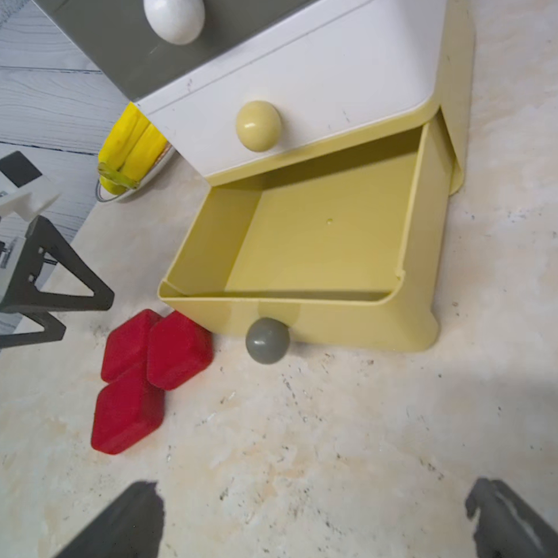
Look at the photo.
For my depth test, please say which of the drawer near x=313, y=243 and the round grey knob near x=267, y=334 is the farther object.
the drawer

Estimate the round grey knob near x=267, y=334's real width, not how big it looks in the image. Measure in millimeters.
27 millimeters

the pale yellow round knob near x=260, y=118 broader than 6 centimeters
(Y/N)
N

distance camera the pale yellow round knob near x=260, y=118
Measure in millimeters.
236 millimeters

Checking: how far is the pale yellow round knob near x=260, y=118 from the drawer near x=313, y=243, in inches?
4.1 inches

